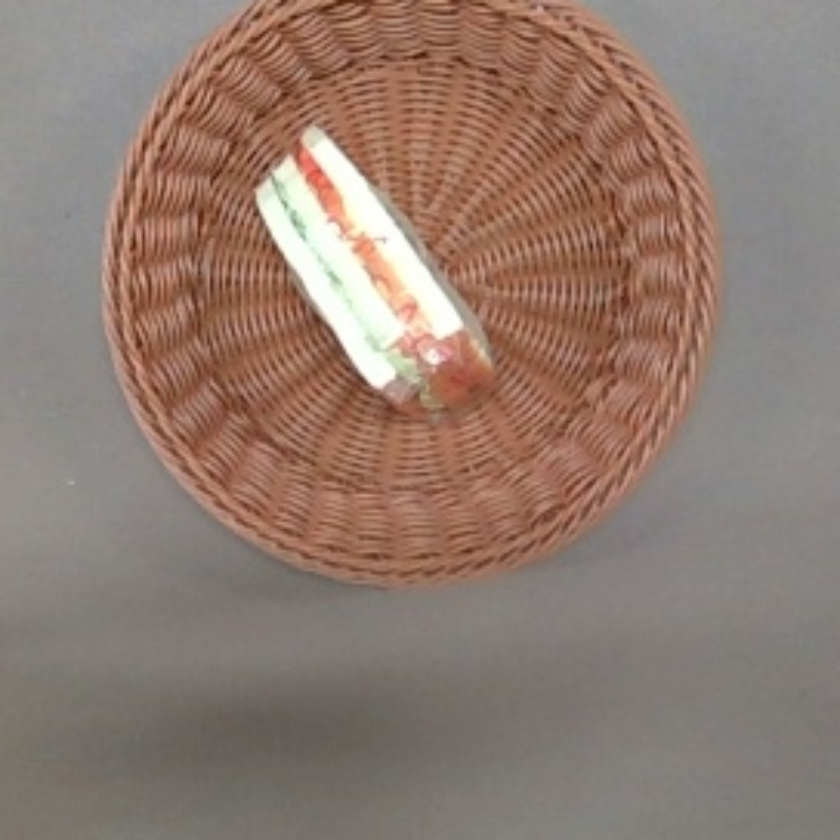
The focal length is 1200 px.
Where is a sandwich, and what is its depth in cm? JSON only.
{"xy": [372, 273], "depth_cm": 52.2}
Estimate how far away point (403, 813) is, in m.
0.695
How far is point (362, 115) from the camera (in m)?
0.593
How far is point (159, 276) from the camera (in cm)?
59.2
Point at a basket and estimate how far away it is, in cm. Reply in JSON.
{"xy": [217, 446], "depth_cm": 61.0}
